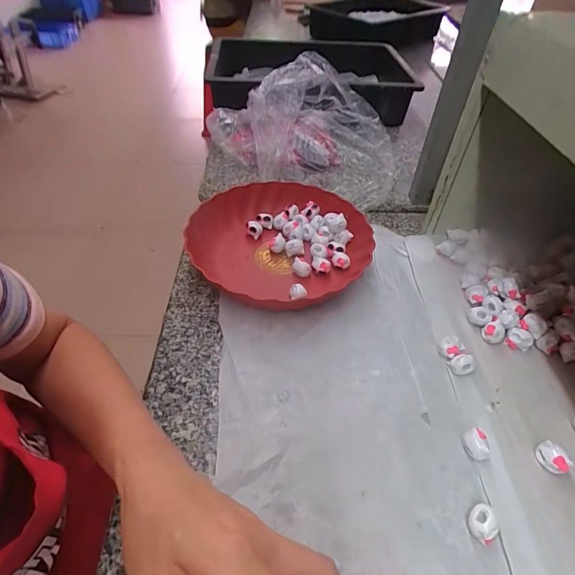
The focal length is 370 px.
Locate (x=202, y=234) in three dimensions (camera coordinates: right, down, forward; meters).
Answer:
(-0.121, -0.076, 0.528)

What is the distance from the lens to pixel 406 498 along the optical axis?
318mm

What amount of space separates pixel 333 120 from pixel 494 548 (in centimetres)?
61.7

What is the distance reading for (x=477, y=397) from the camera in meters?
0.38

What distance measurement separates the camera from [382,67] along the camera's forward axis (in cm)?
103.0

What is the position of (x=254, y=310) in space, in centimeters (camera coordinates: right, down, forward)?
(-4.0, 2.9, 45.6)

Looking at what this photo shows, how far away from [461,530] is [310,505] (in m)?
0.12

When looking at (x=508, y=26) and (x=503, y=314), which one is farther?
(x=503, y=314)

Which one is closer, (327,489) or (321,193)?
(327,489)

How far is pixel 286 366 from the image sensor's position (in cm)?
40.9

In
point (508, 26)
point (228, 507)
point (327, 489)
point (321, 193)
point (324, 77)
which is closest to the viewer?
point (228, 507)

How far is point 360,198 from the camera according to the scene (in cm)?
62.9

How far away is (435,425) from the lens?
37.0cm

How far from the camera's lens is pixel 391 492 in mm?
320

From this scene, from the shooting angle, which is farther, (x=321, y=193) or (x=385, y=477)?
(x=321, y=193)

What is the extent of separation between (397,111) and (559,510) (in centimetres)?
76.5

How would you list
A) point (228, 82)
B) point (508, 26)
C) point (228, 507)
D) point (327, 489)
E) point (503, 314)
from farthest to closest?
point (228, 82) → point (503, 314) → point (508, 26) → point (327, 489) → point (228, 507)

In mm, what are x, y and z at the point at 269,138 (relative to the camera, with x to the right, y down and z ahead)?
(-30, -245, 612)

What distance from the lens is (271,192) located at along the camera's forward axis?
578 millimetres

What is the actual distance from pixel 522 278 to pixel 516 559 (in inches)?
11.85

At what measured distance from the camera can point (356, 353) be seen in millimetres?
420

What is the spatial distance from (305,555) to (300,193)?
482 mm

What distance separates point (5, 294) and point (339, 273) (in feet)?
1.22
